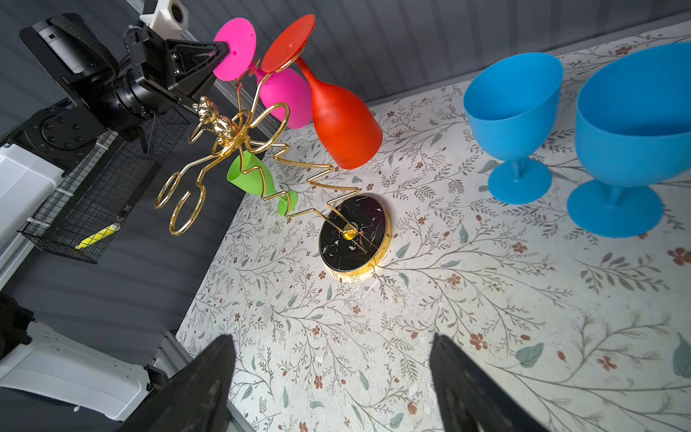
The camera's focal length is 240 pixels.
Estimate, in the real 3D scene, the distance from pixel (617, 140) to pixel (588, 193). About 16 cm.
Depth of pixel (89, 52) from the viewer? About 30 cm.
What depth would a depth sensor at the camera report for pixel (149, 230)? About 69 cm.
whats closer to the camera pixel (350, 251) or pixel (178, 55) Pixel (178, 55).
Pixel (588, 193): how much farther than pixel (617, 140)? About 12 cm.
